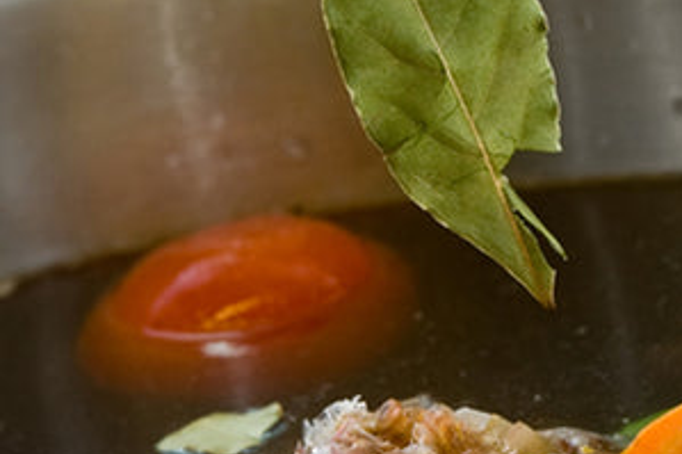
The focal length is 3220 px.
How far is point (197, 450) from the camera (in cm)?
56.8
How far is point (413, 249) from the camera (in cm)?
64.4
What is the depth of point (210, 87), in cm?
70.5
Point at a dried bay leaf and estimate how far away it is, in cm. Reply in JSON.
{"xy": [439, 58], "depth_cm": 52.8}
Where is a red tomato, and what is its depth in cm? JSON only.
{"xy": [249, 311], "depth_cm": 62.1}
